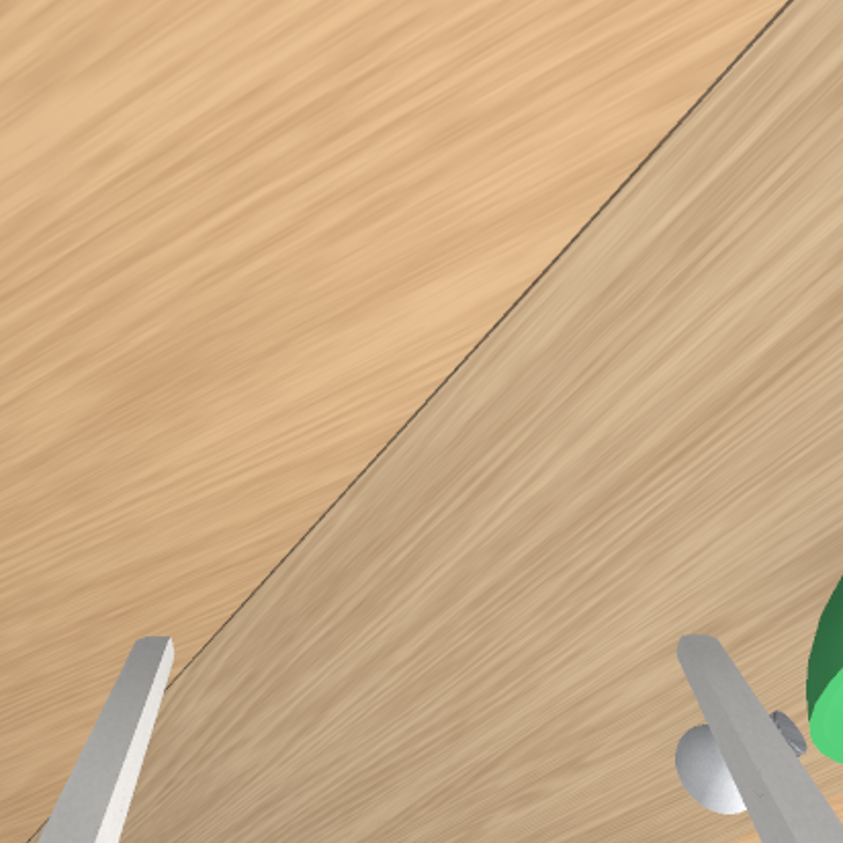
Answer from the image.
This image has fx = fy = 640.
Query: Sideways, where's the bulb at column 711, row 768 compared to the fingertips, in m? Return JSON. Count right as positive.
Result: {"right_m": 0.087}
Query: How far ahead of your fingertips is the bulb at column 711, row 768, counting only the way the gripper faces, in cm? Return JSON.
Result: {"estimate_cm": 2.7}
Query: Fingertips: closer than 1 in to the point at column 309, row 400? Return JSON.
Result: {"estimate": false}
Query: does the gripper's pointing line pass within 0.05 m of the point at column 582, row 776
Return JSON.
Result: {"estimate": false}
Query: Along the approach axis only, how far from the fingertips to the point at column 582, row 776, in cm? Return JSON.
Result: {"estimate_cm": 4.5}
